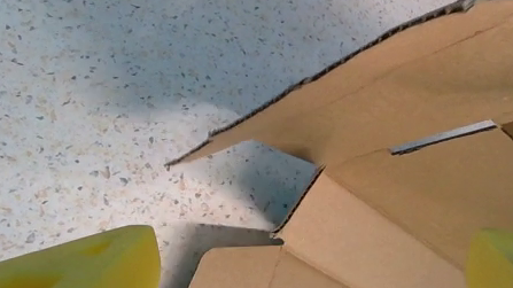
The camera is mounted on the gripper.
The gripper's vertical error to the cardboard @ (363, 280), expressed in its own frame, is 6.8 inches down.
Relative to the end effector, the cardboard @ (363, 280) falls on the right.
